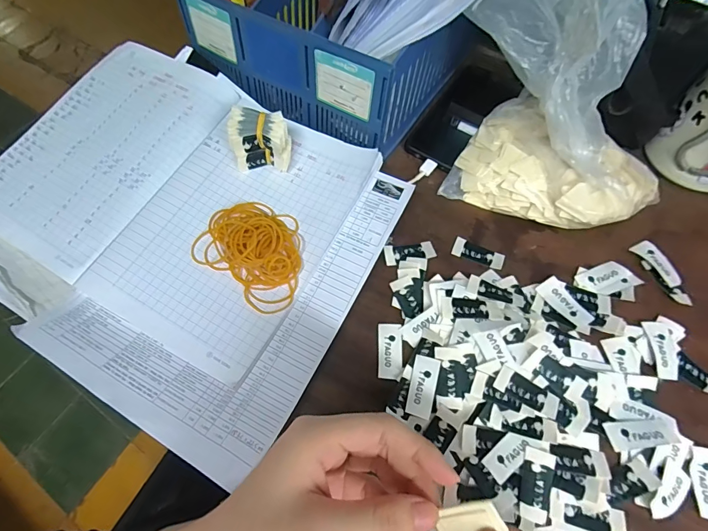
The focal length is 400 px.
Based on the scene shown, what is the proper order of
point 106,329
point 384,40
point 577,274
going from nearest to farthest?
point 106,329 → point 384,40 → point 577,274

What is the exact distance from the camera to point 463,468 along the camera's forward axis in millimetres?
304

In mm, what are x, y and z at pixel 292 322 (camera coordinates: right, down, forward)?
(-53, 47, 330)

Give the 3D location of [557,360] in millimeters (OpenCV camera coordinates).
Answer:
(158, 75, 336)

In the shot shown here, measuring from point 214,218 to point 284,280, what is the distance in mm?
89

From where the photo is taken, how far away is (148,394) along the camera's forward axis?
27.5 cm

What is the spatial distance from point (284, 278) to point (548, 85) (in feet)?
0.905

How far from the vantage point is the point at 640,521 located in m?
0.297

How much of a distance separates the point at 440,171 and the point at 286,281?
0.210 metres

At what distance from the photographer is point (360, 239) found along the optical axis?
1.202 ft

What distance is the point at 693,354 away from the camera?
0.361 m

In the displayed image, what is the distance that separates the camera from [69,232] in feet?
1.082

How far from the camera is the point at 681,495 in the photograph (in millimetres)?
304

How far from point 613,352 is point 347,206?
0.250 metres

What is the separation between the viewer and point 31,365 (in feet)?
3.036

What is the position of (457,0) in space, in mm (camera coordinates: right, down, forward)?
(73, -192, 300)

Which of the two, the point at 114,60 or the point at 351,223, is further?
the point at 114,60

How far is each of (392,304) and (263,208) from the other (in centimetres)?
14.7

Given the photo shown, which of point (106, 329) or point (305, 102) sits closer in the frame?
point (106, 329)

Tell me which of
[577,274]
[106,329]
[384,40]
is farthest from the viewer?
[577,274]

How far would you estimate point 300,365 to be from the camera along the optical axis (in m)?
0.315

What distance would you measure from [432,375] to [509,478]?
85 millimetres

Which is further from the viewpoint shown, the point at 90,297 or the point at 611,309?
the point at 611,309
